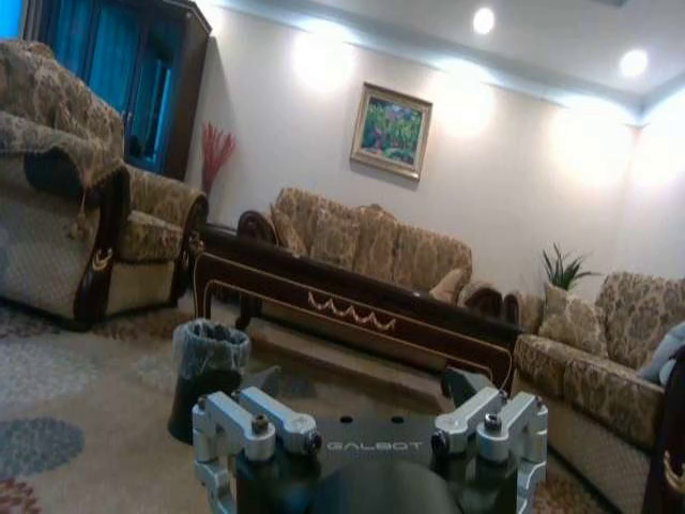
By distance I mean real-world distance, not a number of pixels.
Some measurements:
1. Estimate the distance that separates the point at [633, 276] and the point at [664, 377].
about 112 cm
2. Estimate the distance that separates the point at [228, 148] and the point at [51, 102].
about 193 cm
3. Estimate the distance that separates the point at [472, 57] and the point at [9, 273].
about 397 cm
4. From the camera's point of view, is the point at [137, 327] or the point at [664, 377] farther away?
the point at [137, 327]
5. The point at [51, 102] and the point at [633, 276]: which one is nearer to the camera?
the point at [51, 102]
